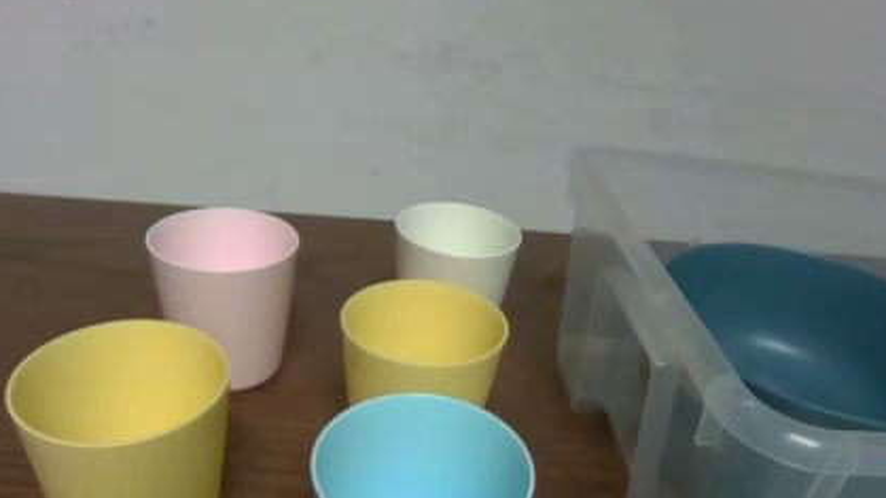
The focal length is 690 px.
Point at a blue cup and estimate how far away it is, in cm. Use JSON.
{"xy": [422, 467], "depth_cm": 27.6}
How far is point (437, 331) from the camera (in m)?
0.349
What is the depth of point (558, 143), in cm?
59.1
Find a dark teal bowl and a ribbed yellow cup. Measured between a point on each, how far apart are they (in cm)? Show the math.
Dark teal bowl: at (853, 354), depth ≈ 39.6 cm
Ribbed yellow cup: at (117, 393), depth ≈ 29.2 cm
Offset across the image ≈ 37.2 cm
Depth offset = 39.6 - 29.2 = 10.4 cm
Total distance = √(offset across the image² + depth offset²) = √(37.2² + 10.4²) = 38.6 cm
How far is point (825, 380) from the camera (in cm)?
40.3
